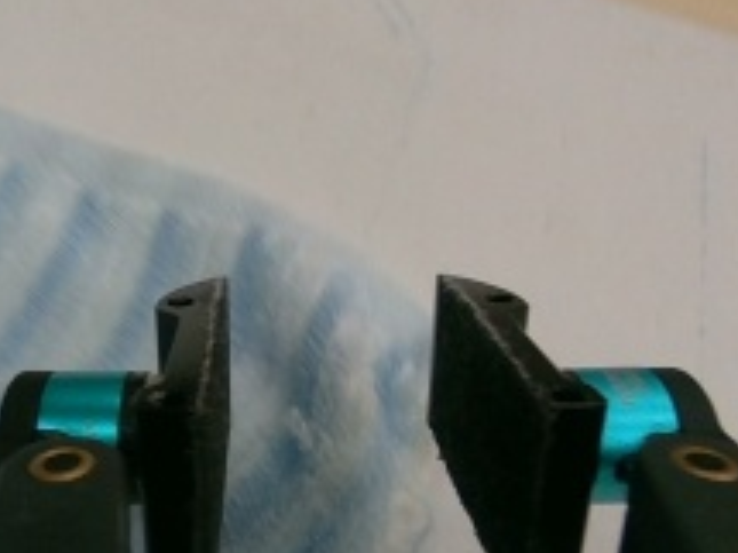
Q1. Along the viewing direction, how far away is point (187, 407)?
[1] 539 mm
[2] 71 mm
[3] 139 mm
[4] 274 mm
A1. 2

Q2. What's nearer the camera in this picture, point (272, 345) or point (712, 547)?
[1] point (712, 547)
[2] point (272, 345)
A2. 1

Q3. Between point (427, 242) and point (90, 324), which is further from where the shot was taken?
[1] point (427, 242)
[2] point (90, 324)
A3. 1

Q4. What distance is point (235, 255) from the camera at?
[1] 149 mm
[2] 95 mm
A4. 1

Q5. Using depth, how far is point (235, 255) from point (187, 407)?
[1] 259 mm
[2] 80 mm
[3] 144 mm
A5. 2

